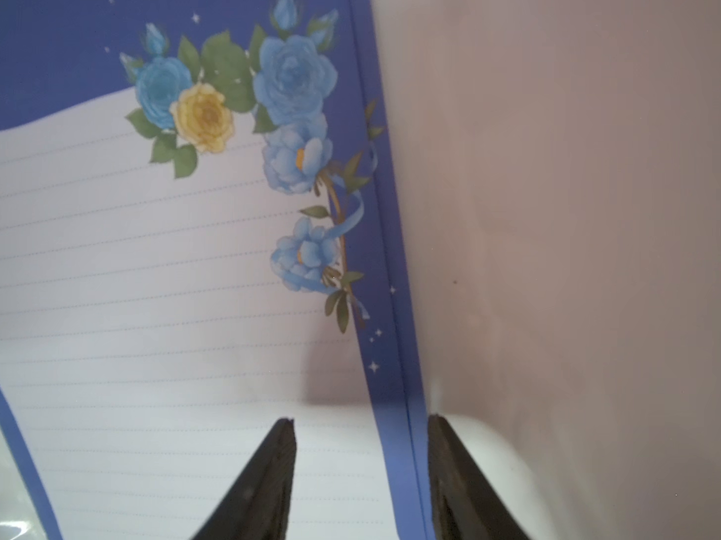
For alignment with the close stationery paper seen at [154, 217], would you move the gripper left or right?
left

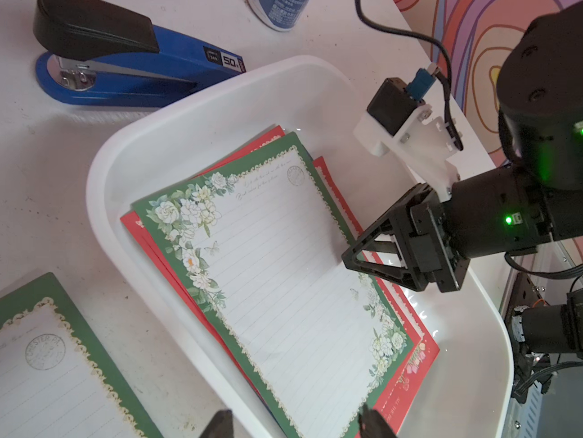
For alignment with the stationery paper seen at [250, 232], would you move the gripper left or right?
left

